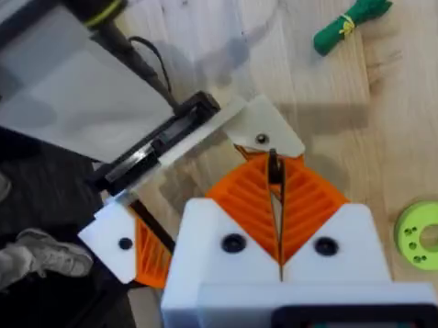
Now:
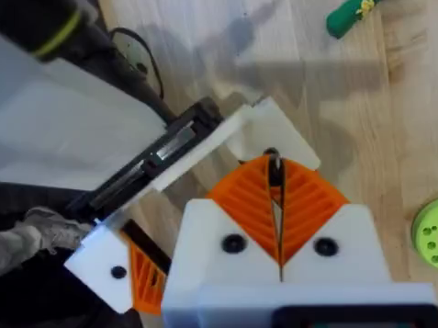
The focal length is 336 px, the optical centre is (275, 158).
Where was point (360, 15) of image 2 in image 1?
[342, 34]
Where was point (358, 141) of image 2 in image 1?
[343, 147]
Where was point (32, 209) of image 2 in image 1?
[25, 230]
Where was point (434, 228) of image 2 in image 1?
[414, 229]
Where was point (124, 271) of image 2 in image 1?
[130, 243]
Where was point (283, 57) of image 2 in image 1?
[275, 71]
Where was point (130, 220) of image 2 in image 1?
[137, 200]
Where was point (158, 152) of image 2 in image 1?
[166, 132]
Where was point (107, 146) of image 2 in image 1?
[126, 120]
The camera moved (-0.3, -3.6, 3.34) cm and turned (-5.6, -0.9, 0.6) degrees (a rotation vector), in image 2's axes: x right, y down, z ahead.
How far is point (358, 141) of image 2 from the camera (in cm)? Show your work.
Same point in image 1: (343, 147)
Lens distortion: small
With the camera's turn undone = (343, 147) rotated by (5.6, 0.9, -0.6) degrees = (349, 113)
Disparity in y = 113 - 141 = -28 px
Pixels from centre = 113 - 158 = -45 px
Depth = (focal length * move down - pixels from centre * move ahead) / disparity = (336 * (-3.6) - (-45) * 3.34) / (-28) = (-1209.6 - (-150.3)) / (-28) = -1059.3 / (-28) = 37.8 cm
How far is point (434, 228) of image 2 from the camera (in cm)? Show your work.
Same point in image 1: (414, 229)
Lens distortion: small
With the camera's turn undone = (414, 229) rotated by (5.6, 0.9, -0.6) degrees = (419, 194)
Disparity in y = 194 - 228 = -34 px
Pixels from centre = 194 - 158 = 36 px
Depth = (focal length * move down - pixels from centre * move ahead) / disparity = (336 * (-3.6) - 36 * 3.34) / (-34) = (-1209.6 - 120.24) / (-34) = -1329.84 / (-34) = 39.1 cm
